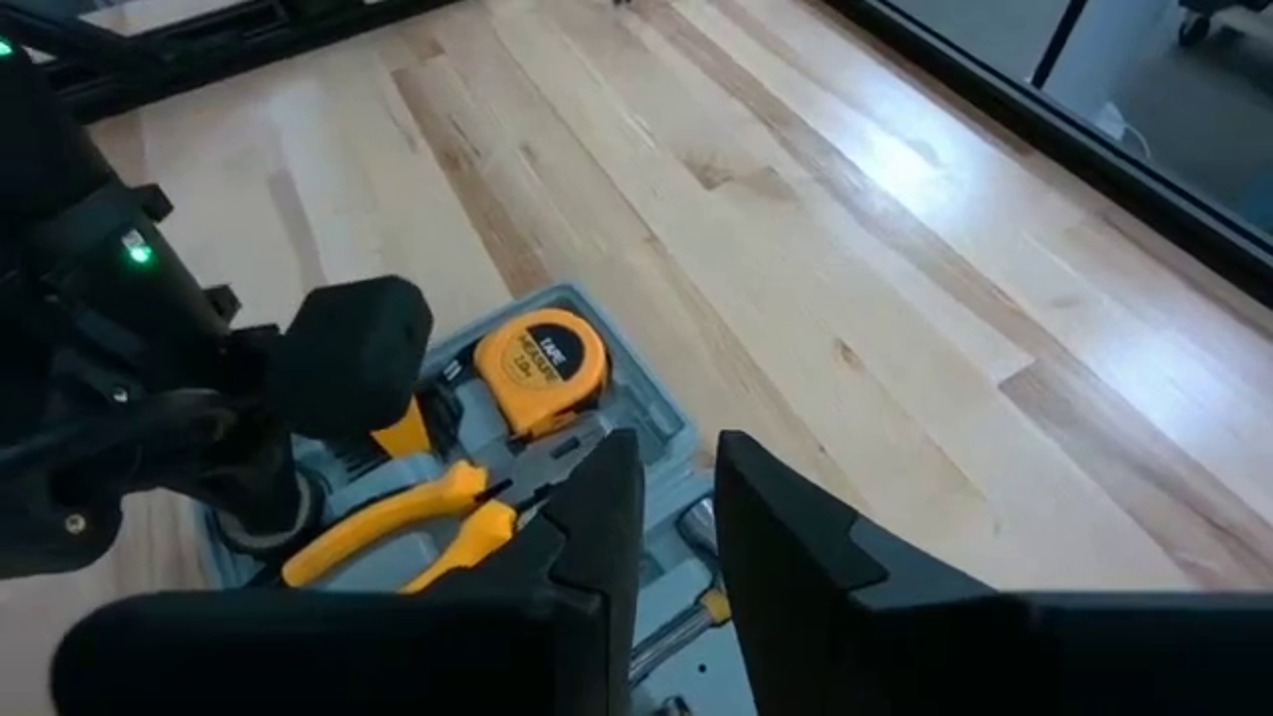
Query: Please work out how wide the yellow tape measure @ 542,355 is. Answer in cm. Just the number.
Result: 5.6
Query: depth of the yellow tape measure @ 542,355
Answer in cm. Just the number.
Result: 31.1
